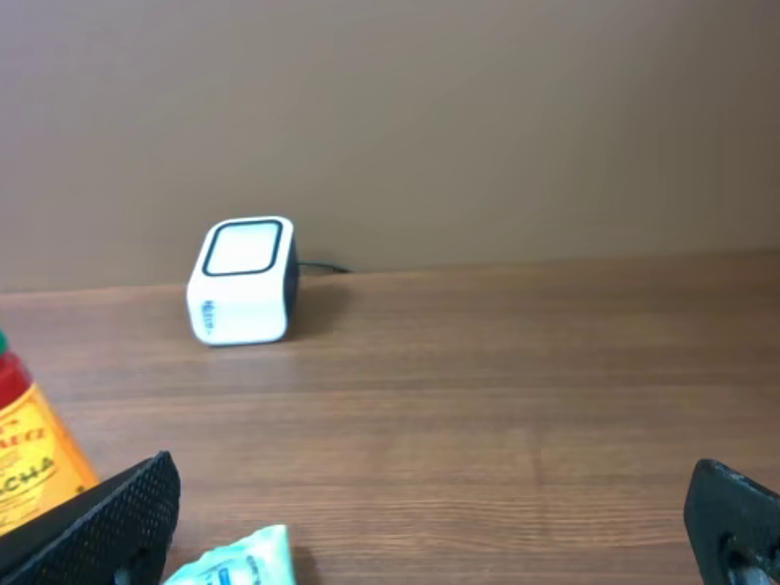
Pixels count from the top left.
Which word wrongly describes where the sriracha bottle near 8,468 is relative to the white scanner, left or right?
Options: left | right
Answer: right
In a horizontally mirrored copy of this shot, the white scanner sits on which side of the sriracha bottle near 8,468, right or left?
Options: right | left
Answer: left
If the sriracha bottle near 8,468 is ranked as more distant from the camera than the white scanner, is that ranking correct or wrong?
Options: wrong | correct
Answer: wrong
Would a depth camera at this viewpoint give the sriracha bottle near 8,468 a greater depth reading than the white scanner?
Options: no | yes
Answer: no
